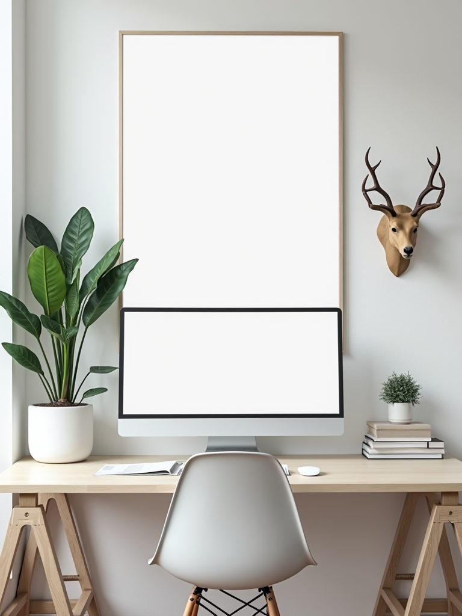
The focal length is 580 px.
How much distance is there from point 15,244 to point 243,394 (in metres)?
0.99

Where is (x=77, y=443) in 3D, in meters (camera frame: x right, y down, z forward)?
(-0.53, 0.47, 2.01)

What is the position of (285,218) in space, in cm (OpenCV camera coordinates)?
(21, -35, 226)

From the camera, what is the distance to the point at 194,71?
7.39 feet

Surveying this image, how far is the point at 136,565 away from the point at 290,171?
1.63 meters

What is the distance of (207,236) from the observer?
2.25 m

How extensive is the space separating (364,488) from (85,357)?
1.14 meters

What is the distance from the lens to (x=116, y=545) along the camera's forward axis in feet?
7.26

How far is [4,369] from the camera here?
2.07 metres

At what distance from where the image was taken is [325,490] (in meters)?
1.74

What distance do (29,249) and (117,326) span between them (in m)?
0.45

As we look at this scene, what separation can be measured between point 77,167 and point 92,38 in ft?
1.67

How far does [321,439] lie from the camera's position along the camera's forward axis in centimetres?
225

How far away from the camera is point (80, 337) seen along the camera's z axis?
2.25 metres

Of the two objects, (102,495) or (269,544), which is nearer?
(269,544)

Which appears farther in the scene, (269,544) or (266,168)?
(266,168)

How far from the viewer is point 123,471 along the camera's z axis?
1.87m

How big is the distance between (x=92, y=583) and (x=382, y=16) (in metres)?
2.49

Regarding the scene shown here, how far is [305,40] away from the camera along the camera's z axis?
2254 mm

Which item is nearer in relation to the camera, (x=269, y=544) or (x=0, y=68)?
(x=269, y=544)

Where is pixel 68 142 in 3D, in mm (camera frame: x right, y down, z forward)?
(-637, -648, 2268)
